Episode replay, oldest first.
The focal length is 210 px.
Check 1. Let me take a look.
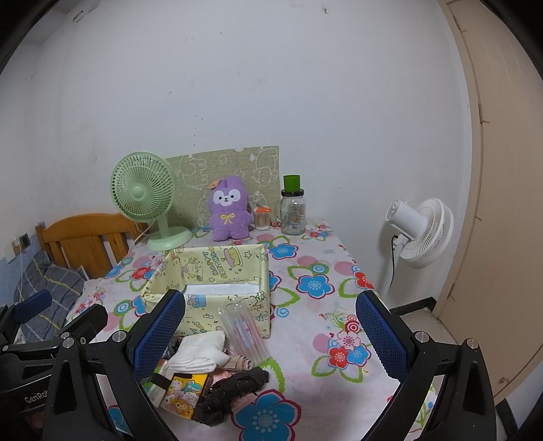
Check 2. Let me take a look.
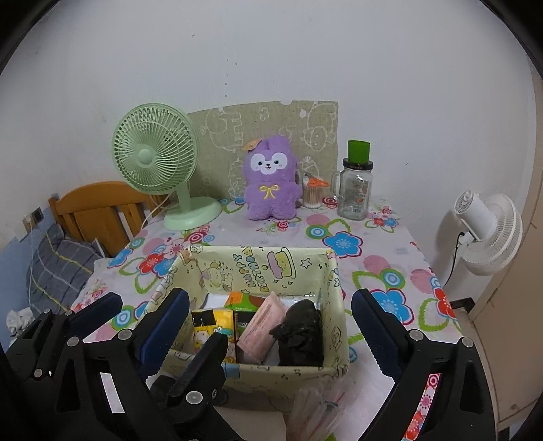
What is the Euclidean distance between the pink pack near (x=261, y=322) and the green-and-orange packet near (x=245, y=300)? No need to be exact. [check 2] 45mm
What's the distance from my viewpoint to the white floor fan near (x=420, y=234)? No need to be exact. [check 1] 625mm
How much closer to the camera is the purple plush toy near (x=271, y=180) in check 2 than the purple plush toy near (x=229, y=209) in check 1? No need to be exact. 173mm
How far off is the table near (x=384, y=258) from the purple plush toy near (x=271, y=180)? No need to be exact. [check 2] 299mm
